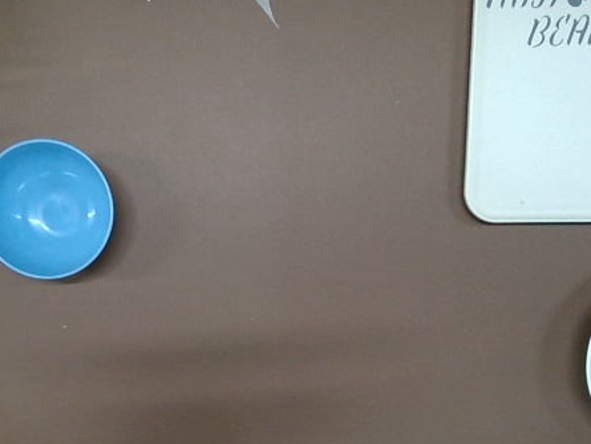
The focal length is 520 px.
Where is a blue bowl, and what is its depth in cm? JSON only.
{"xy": [43, 194], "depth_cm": 52.8}
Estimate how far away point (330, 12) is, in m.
0.517
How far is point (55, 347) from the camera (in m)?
0.561
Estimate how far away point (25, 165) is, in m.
0.506
